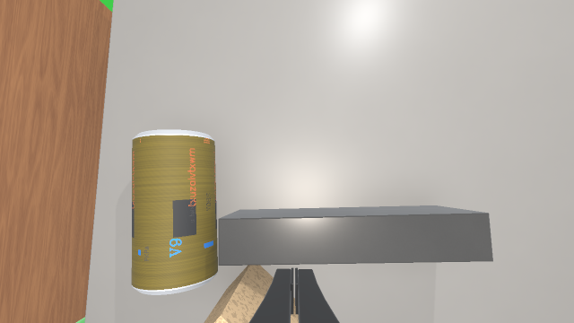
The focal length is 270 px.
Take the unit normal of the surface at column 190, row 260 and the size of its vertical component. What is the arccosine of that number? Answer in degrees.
41°
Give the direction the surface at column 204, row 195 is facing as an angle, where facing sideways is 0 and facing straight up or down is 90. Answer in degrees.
25°
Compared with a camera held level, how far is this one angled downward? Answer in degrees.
85°
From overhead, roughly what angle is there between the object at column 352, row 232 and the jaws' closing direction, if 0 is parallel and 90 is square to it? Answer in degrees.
1°
